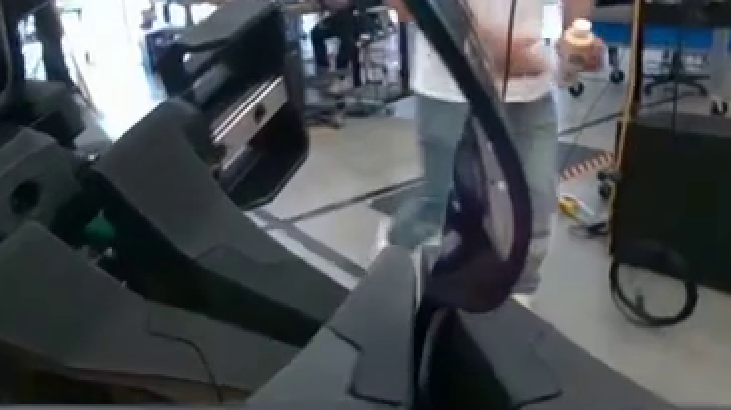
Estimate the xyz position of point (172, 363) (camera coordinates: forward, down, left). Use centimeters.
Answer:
(10.4, 2.5, 3.1)

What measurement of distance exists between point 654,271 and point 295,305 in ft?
7.853

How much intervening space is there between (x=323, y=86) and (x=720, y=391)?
3.518 m

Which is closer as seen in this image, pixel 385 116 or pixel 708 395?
pixel 708 395

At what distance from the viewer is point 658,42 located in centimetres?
277.5

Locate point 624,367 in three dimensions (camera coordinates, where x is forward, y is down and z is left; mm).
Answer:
(1900, 467, -750)

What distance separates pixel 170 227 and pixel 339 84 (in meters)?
4.783

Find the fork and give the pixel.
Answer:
[471,241]

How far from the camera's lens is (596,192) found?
2.963 metres

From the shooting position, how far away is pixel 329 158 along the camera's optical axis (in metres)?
3.841

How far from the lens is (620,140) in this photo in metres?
2.169

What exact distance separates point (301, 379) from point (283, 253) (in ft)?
0.198

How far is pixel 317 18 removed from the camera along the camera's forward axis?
182.83 inches

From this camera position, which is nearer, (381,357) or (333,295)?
(381,357)

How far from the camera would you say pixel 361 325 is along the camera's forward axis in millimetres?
76

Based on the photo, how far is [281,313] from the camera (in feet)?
0.373

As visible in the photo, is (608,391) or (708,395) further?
(708,395)

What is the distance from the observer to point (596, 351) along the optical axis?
6.484ft
